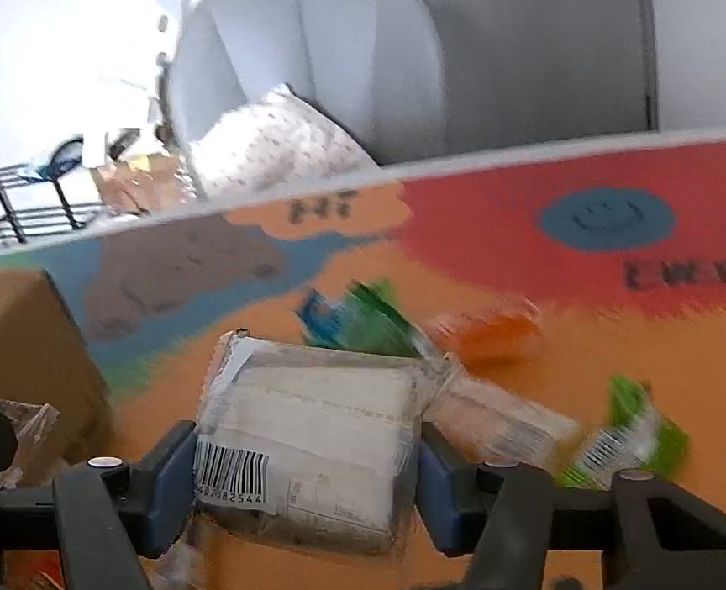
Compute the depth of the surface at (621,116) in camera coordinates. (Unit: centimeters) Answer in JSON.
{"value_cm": 189.1}

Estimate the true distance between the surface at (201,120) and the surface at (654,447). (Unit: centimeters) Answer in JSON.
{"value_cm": 95.1}

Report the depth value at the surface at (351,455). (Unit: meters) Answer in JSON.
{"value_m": 0.125}

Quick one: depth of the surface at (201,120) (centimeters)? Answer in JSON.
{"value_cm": 101.1}

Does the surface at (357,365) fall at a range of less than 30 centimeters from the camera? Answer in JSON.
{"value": true}

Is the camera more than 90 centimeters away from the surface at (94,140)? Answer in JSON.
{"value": true}

